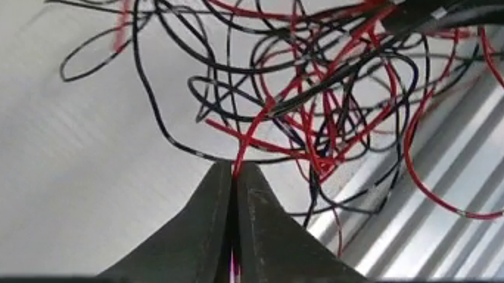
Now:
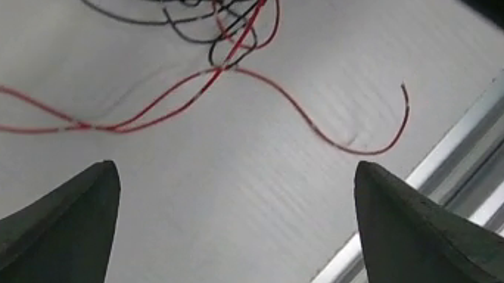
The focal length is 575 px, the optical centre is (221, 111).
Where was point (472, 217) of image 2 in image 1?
[457, 138]
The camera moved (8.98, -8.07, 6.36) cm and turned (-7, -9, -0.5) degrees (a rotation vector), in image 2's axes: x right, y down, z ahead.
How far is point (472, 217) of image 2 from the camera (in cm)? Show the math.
Same point in image 1: (457, 138)
Lens distortion: small
Without the rotation = (457, 138) rotated by (7, 9, 0.5) degrees = (571, 69)
Parallax in y = 69 - 217 = -148 px
Pixels from centre = 69 - 111 = -42 px
Depth = (focal length * move down - pixels from centre * move ahead) / parallax = (575 * (-8.07) - (-42) * 6.36) / (-148) = (-4640.25 - (-267.12)) / (-148) = -4373.13 / (-148) = 29.5 cm
